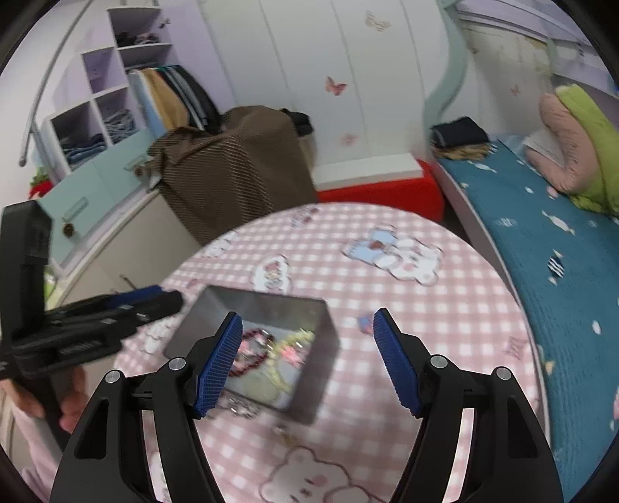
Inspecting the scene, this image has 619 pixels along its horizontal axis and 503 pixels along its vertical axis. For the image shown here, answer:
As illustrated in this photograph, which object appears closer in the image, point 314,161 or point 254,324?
point 254,324

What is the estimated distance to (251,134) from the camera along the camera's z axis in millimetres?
794

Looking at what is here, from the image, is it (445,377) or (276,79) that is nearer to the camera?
(445,377)

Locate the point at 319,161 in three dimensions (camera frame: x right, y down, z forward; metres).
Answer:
(0.093, -0.637, 1.497)

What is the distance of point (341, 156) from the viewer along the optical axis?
4.767 ft

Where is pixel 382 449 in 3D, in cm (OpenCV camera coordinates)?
(6.1, 15.3, 13.8)

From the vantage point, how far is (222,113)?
49.60 inches

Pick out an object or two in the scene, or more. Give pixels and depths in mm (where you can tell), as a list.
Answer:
- tin (323,372): 183 mm
- bracelets (252,356)

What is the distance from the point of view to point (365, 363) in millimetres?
203

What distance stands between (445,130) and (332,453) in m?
1.407

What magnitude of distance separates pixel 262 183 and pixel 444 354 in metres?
0.781

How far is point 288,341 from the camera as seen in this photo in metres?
0.237

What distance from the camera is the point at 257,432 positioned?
175mm

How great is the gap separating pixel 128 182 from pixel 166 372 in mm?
1102

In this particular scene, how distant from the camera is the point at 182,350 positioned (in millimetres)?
212

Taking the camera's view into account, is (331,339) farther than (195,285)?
No

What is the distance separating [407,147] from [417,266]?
4.485 feet

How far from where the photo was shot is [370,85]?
1.094 meters
